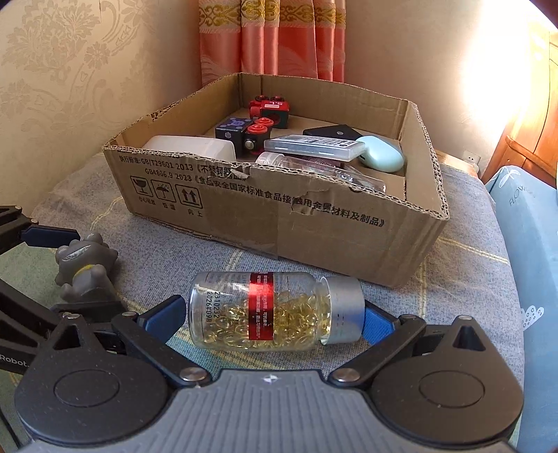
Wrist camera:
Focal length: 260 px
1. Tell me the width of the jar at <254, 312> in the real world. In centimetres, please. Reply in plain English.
Measured across, the jar at <254, 312> comes to 3.8 cm.
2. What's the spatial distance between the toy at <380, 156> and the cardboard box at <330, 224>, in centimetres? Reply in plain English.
As the crow flies, the toy at <380, 156> to the cardboard box at <330, 224> is 13.4 cm.
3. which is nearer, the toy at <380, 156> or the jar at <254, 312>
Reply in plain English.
Comparing how far the toy at <380, 156> and the jar at <254, 312> are from the camera, the nearer is the jar.
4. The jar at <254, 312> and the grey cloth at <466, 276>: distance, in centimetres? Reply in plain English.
The distance from the jar at <254, 312> to the grey cloth at <466, 276> is 19.4 cm.
